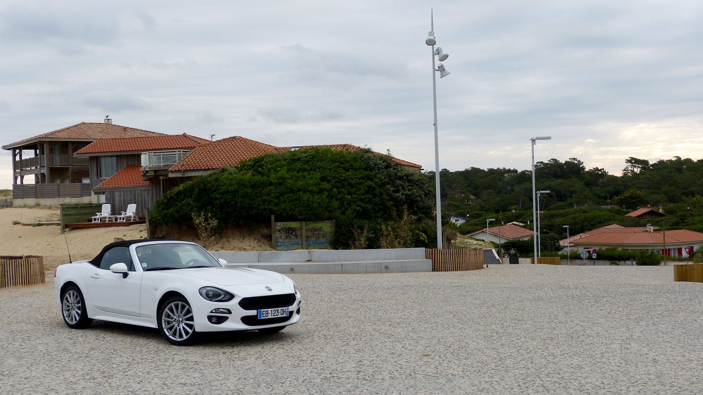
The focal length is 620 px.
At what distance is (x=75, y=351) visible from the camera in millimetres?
7762

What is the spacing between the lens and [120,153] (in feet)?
153

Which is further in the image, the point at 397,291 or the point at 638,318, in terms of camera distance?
the point at 397,291

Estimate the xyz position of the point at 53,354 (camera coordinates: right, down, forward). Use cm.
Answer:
(-367, 194, 759)

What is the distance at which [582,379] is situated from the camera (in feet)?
20.2

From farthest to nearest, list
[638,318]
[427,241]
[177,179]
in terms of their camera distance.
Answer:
[177,179], [427,241], [638,318]

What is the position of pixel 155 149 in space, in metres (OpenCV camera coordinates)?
(-14.62, -3.61, 45.91)

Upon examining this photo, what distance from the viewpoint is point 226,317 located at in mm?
7801

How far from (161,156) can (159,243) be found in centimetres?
2915

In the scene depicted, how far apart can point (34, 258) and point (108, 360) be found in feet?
36.1

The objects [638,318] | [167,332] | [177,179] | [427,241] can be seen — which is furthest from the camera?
[177,179]

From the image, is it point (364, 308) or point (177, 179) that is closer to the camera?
point (364, 308)

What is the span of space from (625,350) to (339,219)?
17.7 meters

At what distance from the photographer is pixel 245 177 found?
25.9m

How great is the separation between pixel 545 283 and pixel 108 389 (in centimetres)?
1387

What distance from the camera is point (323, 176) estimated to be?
2798 centimetres

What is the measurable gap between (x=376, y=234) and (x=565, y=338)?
1649 centimetres

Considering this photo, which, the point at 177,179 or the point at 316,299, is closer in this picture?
the point at 316,299

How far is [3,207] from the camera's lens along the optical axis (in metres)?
54.2

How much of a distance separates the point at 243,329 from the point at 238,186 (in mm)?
18088

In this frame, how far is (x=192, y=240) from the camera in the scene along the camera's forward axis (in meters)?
25.4

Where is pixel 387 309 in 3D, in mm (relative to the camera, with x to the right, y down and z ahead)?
(668, 2097, 11523)

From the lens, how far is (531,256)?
73688mm
